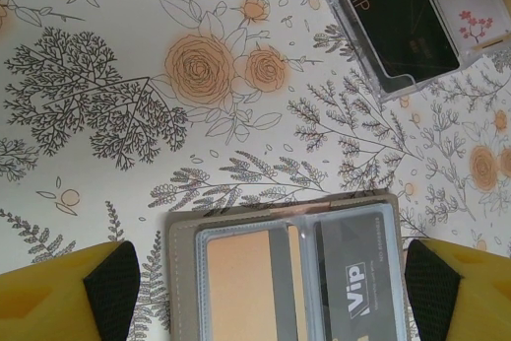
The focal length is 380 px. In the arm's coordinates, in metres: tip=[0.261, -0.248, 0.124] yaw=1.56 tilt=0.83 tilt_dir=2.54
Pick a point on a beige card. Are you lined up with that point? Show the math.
Beige card: at (241, 295)
Spot straight below the gripper: (153, 230)
Offset right in the image ≈ 0.043 m
Offset up in the image ≈ -0.033 m
Image right, in the arm's axes = (cos(yaw), sin(yaw)) = (cos(1.56), sin(1.56)) = (0.011, 1.000)
Image up, in the arm's axes = (-sin(yaw), cos(yaw)) = (-1.000, 0.011)
Move = offset right × image right + offset up × image up = 0.043 × (0.011, 1.000) + (-0.033) × (-1.000, 0.011) = (0.033, 0.043) m
New position = tip + move = (0.261, -0.248) + (0.033, 0.043) = (0.294, -0.205) m
Distance to move = √(0.033² + 0.043²) = 0.054 m
Lined up (within 0.02 m)? 0.054 ≥ 0.02, so no
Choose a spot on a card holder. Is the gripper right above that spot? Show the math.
Card holder: at (182, 275)
Spot straight below the gripper: (153, 230)
Offset right in the image ≈ 0.014 m
Offset up in the image ≈ -0.022 m
Image right, in the arm's axes = (cos(yaw), sin(yaw)) = (cos(1.56), sin(1.56)) = (0.011, 1.000)
Image up, in the arm's axes = (-sin(yaw), cos(yaw)) = (-1.000, 0.011)
Move = offset right × image right + offset up × image up = 0.014 × (0.011, 1.000) + (-0.022) × (-1.000, 0.011) = (0.022, 0.014) m
New position = tip + move = (0.261, -0.248) + (0.022, 0.014) = (0.283, -0.234) m
Distance to move = √(0.022² + 0.014²) = 0.026 m
Lined up (within 0.02 m)? 0.026 ≥ 0.02, so no
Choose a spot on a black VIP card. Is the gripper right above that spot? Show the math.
Black VIP card: at (359, 295)
Spot straight below the gripper: (153, 230)
Offset right in the image ≈ 0.122 m
Offset up in the image ≈ -0.043 m
Image right, in the arm's axes = (cos(yaw), sin(yaw)) = (cos(1.56), sin(1.56)) = (0.011, 1.000)
Image up, in the arm's axes = (-sin(yaw), cos(yaw)) = (-1.000, 0.011)
Move = offset right × image right + offset up × image up = 0.122 × (0.011, 1.000) + (-0.043) × (-1.000, 0.011) = (0.044, 0.122) m
New position = tip + move = (0.261, -0.248) + (0.044, 0.122) = (0.305, -0.126) m
Distance to move = √(0.044² + 0.122²) = 0.130 m
Lined up (within 0.02 m)? 0.130 ≥ 0.02, so no
